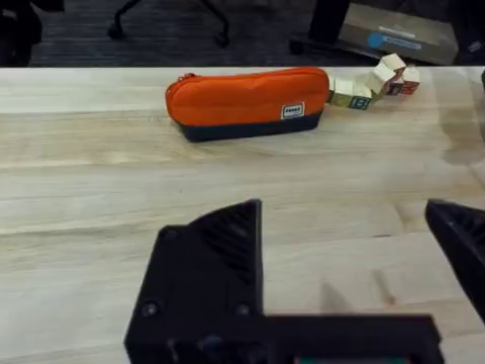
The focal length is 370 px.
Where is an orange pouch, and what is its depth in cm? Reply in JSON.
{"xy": [247, 99], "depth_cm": 49.4}
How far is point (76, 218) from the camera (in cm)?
46.0
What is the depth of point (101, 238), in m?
0.453
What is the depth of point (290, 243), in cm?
48.0
